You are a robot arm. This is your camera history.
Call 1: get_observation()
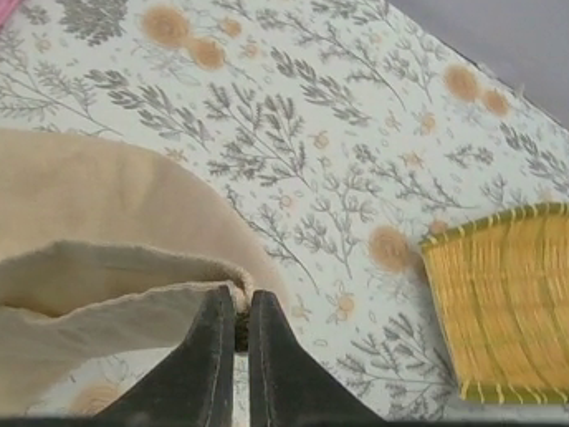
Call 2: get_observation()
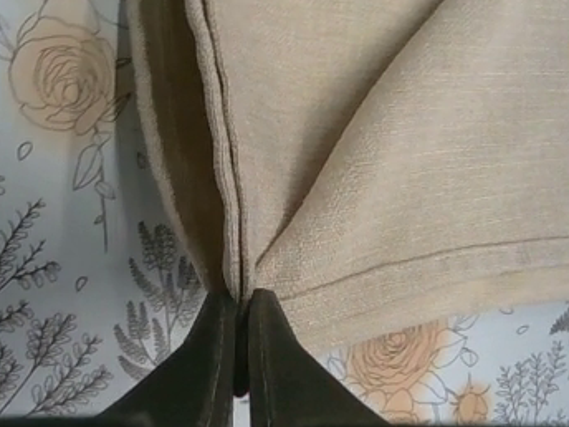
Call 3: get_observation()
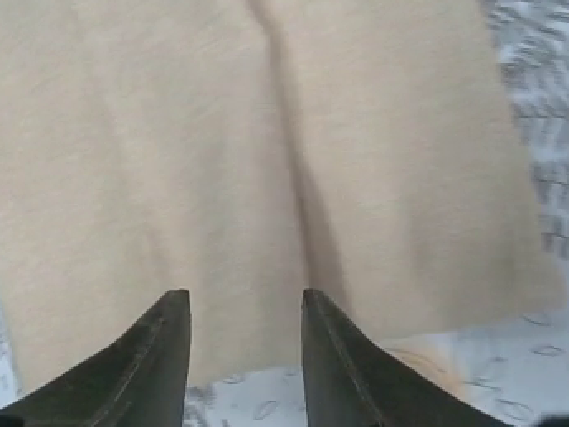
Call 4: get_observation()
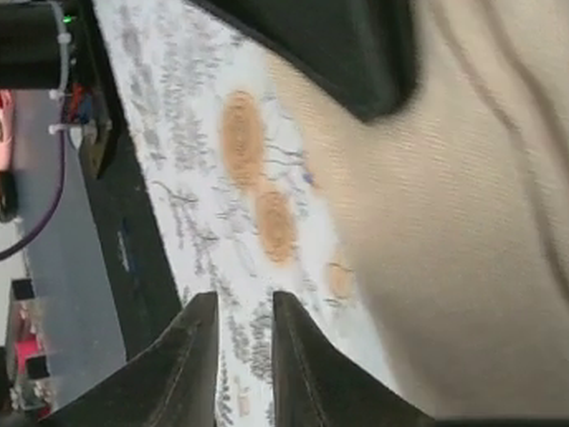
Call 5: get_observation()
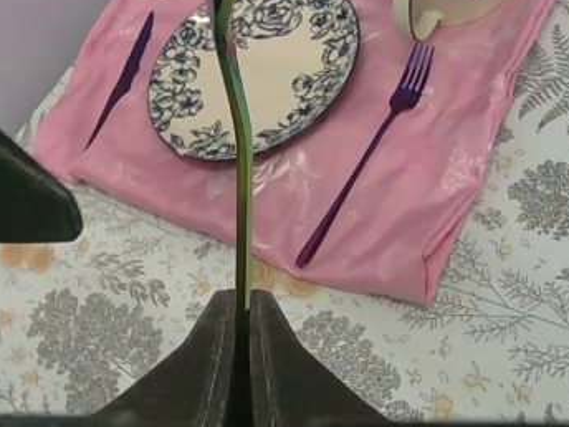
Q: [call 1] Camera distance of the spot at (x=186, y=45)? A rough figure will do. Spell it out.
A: Fifty-four centimetres.
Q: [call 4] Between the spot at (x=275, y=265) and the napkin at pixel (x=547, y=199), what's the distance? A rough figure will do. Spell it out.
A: Fourteen centimetres.
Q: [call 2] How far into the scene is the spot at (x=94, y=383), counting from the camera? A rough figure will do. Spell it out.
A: Eighteen centimetres.
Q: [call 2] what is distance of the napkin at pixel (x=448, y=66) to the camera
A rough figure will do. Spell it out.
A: Twenty-one centimetres.
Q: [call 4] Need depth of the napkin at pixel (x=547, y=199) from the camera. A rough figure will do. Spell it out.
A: Twelve centimetres.
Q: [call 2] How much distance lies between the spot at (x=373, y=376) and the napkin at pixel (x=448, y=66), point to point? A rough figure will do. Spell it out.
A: Eleven centimetres.
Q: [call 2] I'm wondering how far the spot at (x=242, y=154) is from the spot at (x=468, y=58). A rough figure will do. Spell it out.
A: Nine centimetres.
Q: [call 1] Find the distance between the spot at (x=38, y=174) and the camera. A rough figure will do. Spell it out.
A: Forty-two centimetres.
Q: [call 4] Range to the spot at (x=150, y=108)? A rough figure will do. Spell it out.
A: Thirty-five centimetres.
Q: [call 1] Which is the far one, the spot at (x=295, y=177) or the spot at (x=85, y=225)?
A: The spot at (x=295, y=177).
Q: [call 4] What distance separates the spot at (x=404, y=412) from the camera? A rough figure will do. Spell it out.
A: Eight centimetres.
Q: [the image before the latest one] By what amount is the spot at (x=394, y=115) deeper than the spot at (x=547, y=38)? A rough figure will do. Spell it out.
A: Three centimetres.
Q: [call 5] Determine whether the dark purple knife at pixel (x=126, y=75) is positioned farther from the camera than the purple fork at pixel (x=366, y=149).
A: Yes.
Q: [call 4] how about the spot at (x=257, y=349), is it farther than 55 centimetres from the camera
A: No.
